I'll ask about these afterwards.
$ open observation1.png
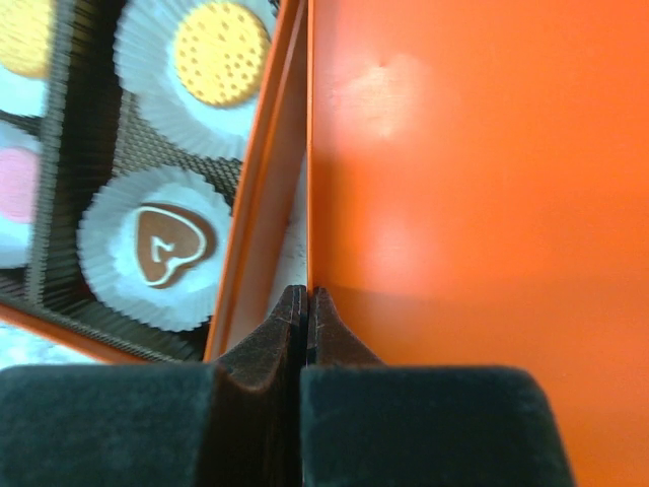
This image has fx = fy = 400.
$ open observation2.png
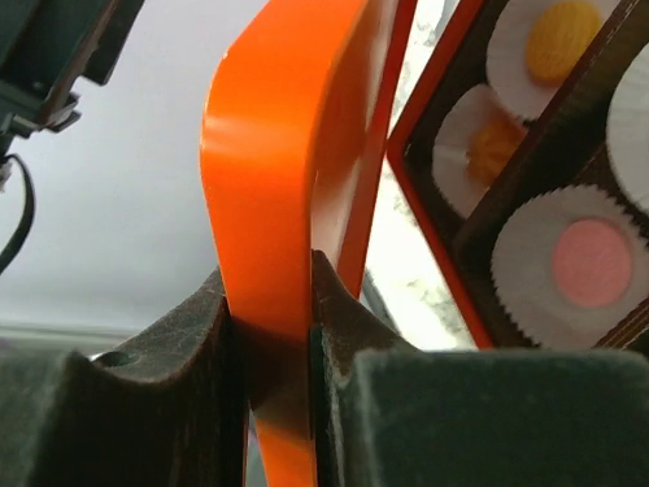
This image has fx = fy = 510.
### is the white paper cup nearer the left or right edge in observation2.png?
right

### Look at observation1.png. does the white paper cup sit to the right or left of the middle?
left

